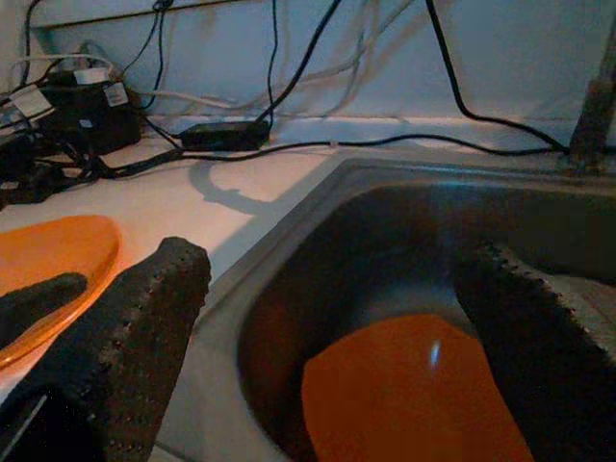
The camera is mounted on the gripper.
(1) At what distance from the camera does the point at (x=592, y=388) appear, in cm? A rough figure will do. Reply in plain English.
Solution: Somewhere near 6 centimeters.
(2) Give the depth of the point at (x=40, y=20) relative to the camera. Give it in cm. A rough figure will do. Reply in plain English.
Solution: 70 centimeters.
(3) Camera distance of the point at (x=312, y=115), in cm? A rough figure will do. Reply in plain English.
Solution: Looks like 57 centimeters.
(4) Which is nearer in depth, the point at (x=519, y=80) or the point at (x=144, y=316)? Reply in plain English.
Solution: That's the point at (x=144, y=316).
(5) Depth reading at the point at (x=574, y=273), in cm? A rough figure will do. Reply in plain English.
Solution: 41 centimeters, roughly.
